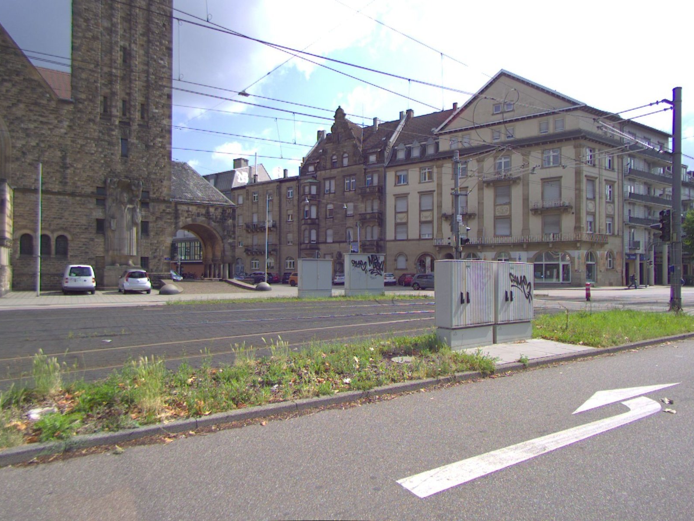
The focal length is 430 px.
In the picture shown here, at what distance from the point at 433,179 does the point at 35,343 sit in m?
52.3

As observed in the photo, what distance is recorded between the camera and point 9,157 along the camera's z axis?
28.0 metres

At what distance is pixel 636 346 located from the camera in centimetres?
794

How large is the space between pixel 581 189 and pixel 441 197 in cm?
1518

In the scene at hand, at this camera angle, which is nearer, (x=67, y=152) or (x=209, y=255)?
(x=67, y=152)

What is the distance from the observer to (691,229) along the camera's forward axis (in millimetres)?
64167

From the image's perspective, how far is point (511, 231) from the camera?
5032 centimetres

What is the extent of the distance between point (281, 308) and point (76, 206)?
24725mm

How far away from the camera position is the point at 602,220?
49858mm

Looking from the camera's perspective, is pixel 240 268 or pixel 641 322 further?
pixel 240 268

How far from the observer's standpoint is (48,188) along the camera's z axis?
29.1 metres

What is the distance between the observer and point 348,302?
53.3ft

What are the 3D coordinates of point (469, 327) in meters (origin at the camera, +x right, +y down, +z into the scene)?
(2.08, 1.10, 7.40)

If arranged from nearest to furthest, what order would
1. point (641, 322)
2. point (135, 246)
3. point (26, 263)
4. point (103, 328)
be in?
point (103, 328), point (641, 322), point (26, 263), point (135, 246)

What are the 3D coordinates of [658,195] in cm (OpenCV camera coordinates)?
(3962, -797, 5680)

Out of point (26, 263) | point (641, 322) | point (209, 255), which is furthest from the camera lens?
point (209, 255)

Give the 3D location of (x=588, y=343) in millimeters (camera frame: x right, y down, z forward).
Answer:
(4205, 1389, 7673)

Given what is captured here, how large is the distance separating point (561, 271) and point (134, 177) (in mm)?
43263

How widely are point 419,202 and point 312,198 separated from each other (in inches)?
667

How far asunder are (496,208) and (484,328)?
46.8m

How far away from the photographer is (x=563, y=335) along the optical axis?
8.20 metres

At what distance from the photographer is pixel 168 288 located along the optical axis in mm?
27630

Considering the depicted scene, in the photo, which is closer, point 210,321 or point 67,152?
point 210,321
